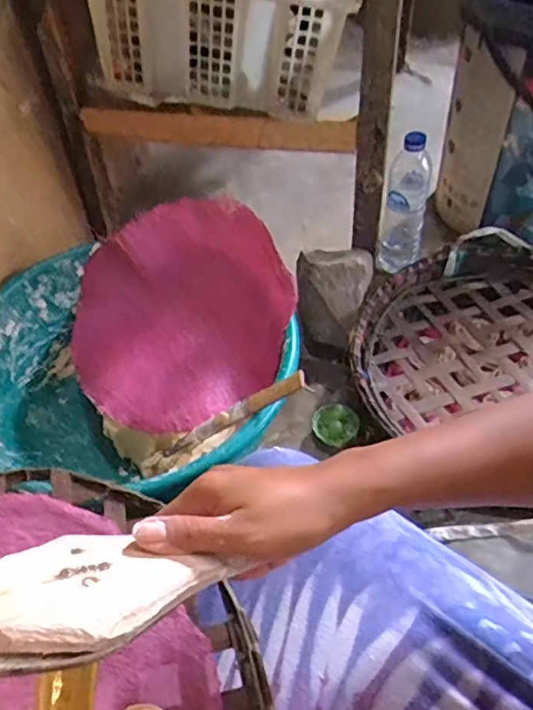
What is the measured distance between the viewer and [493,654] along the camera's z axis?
0.409m

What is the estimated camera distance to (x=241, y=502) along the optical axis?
0.323 m

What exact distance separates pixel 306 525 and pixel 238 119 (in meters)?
0.710

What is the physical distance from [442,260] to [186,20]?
48.0 centimetres

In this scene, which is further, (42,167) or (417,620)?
(42,167)

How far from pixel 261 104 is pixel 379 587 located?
667 millimetres

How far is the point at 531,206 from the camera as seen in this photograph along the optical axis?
1035 mm

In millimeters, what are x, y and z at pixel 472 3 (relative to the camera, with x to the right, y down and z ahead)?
(275, -469, 852)

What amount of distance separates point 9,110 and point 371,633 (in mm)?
817

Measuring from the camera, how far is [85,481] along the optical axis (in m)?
0.489

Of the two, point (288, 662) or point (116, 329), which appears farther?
point (116, 329)

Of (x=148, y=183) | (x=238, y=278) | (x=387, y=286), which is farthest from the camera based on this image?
(x=148, y=183)

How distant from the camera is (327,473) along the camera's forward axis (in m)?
0.342

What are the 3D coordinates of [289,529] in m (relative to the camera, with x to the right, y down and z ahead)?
(0.013, 0.096, 0.315)

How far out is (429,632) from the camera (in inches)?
16.63

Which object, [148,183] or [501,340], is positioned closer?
[501,340]

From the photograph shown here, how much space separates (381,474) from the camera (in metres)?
0.341

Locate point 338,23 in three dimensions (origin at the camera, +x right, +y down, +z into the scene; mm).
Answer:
(84, -392, 746)

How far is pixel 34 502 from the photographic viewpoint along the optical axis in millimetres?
469

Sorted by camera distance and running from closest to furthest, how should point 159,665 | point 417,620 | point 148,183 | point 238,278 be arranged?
1. point 159,665
2. point 417,620
3. point 238,278
4. point 148,183

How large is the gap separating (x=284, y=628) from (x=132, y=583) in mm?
204

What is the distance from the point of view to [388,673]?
0.405 m

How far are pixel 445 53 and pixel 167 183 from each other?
808 millimetres
